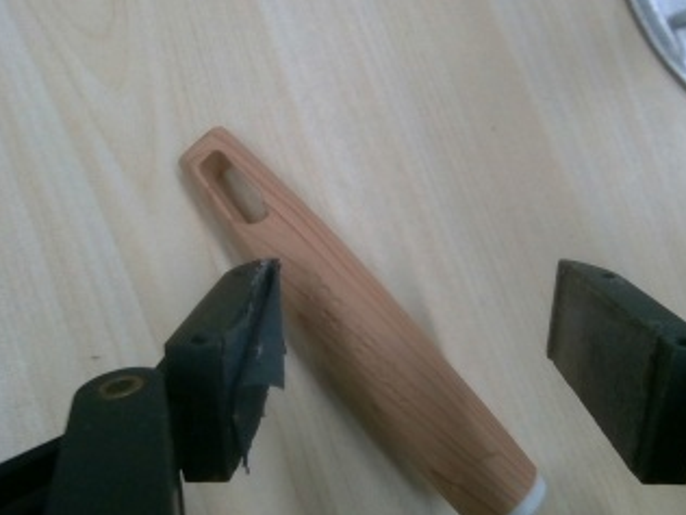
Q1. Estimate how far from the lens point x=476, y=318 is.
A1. 14 cm, roughly.

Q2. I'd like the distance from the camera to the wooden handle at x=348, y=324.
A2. About 12 cm.

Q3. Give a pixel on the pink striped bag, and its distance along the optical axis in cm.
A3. I don't see a pink striped bag.

